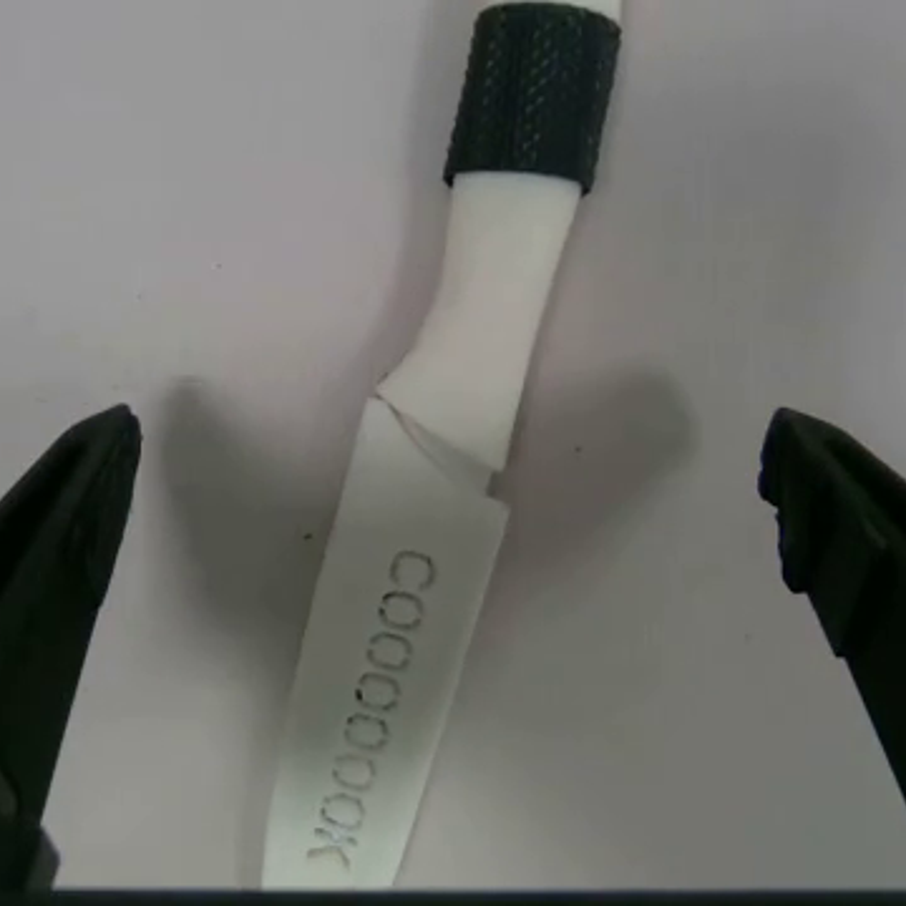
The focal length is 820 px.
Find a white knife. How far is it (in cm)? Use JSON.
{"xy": [449, 567], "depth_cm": 12.8}
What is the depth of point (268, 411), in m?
0.128
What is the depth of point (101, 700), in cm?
13.4
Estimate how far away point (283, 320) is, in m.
0.126
